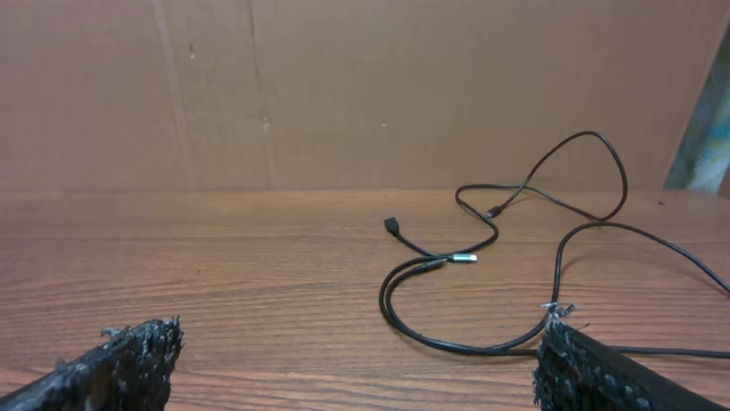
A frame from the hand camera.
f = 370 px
Prompt: Compute the depth of point (507, 305) in camera coordinates. Tell me briefly.
Response: The camera's distance to point (507, 305) comes out to 14.4 inches.

Prompt: From the camera's point of view, is the brown wall @ (343, 91) more than 10 inches away? Write 1 for yes and 0 for no.
Response: 1

Prompt: how much farther is point (452, 217) compared to point (517, 321)
Tell me briefly.
Response: Relative to point (517, 321), point (452, 217) is further back by 7.4 inches.

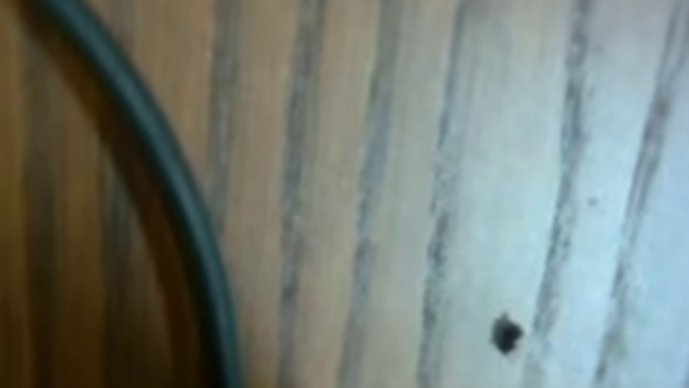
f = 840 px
Prompt: Compute the depth of point (404, 96) in camera coordinates. Tell me briefly.
Response: The camera's distance to point (404, 96) comes out to 3.4 inches.

Prompt: From the camera's point of view, is point (500, 214) more than 3 inches away? Write 1 for yes and 0 for no.
Response: 1

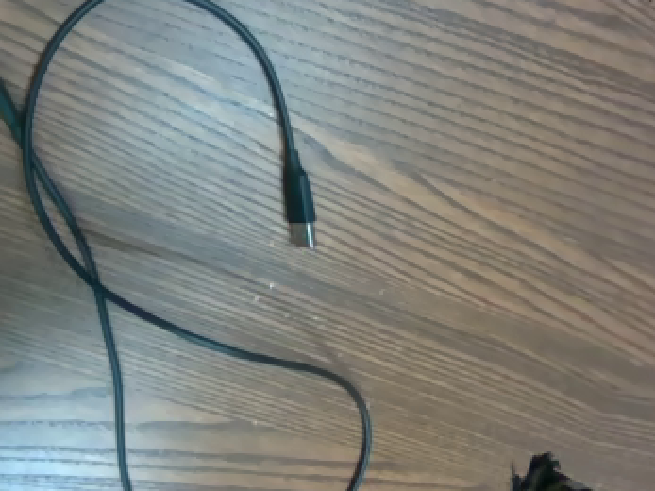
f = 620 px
Prompt: Compute the depth of point (487, 261) in camera coordinates. Tell me briefly.
Response: The camera's distance to point (487, 261) comes out to 14.7 inches.

Prompt: From the camera's point of view, is the figure-eight @ (99, 291) more than 21 inches away? Write 1 for yes and 0 for no.
Response: 0

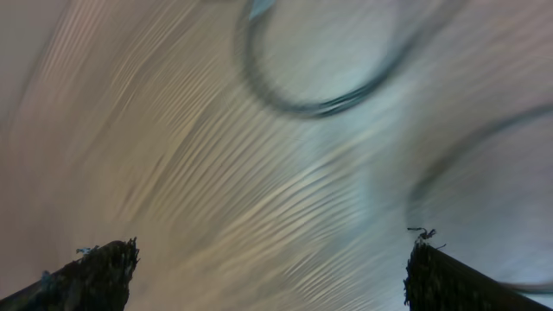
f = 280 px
Prompt: Compute the depth of point (381, 52) in camera coordinates. Tell me briefly.
Response: The camera's distance to point (381, 52) comes out to 9.3 inches.

Prompt: From the camera's point of view, is point (501, 265) more than 20 inches away? Write 1 for yes and 0 for no.
Response: 0

